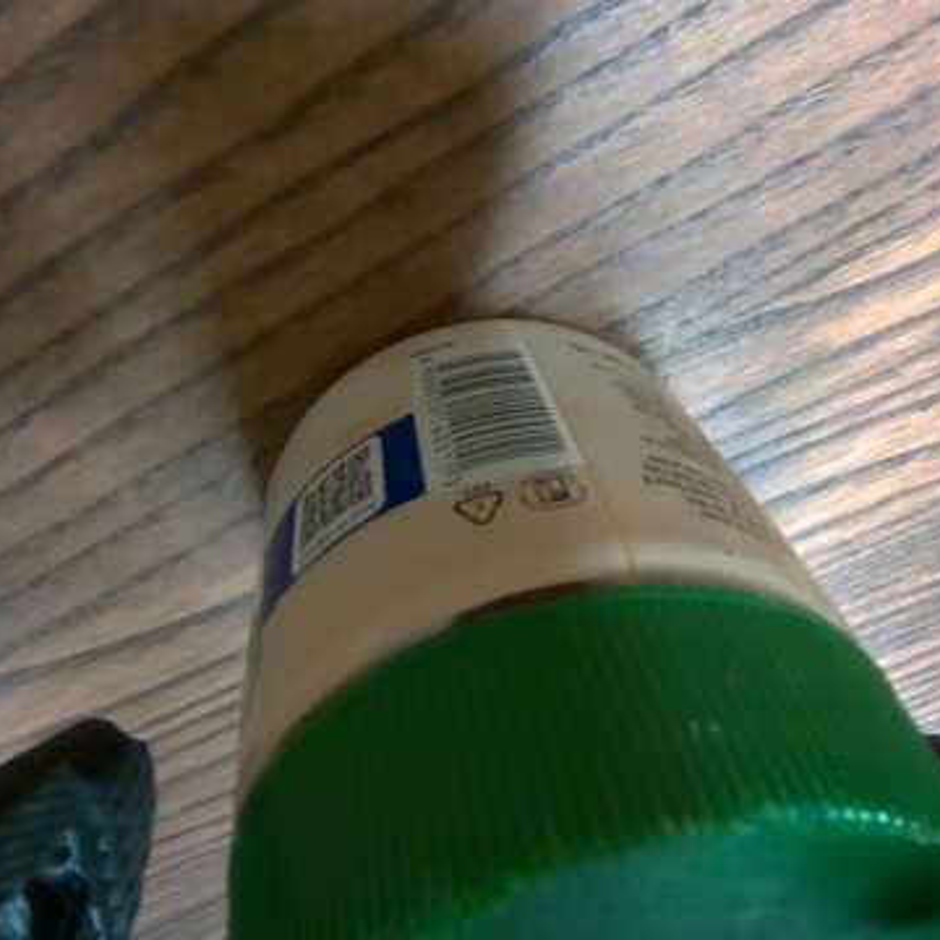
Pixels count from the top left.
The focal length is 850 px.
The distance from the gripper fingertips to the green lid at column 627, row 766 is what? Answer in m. 0.045 meters
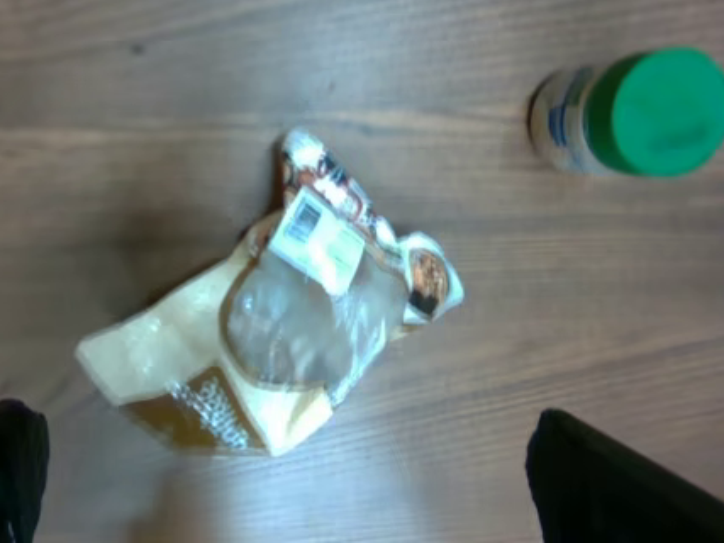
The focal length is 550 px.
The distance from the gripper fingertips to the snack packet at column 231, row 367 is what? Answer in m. 0.226 meters
